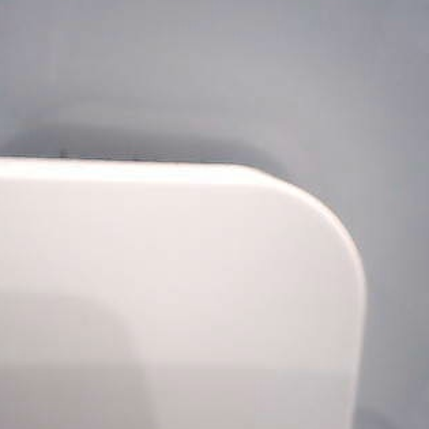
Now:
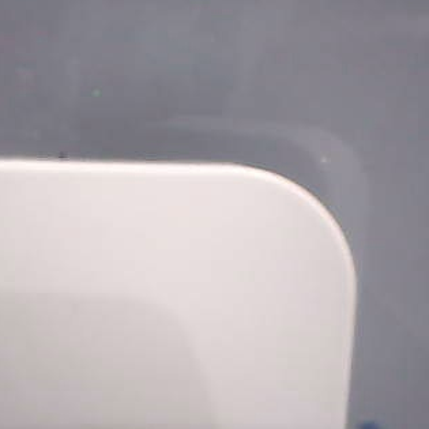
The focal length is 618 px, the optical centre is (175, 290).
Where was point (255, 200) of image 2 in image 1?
moved
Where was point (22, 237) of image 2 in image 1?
moved
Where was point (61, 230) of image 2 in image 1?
moved
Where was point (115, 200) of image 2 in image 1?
moved
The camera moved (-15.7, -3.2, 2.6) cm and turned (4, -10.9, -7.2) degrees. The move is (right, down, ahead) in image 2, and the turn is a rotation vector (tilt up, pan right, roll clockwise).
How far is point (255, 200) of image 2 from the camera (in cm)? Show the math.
Match in image 1: it moved, so can't triangulate
Depth: about 7.3 cm
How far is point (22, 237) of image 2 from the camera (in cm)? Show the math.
Match in image 1: it moved, so can't triangulate
Depth: about 7.2 cm
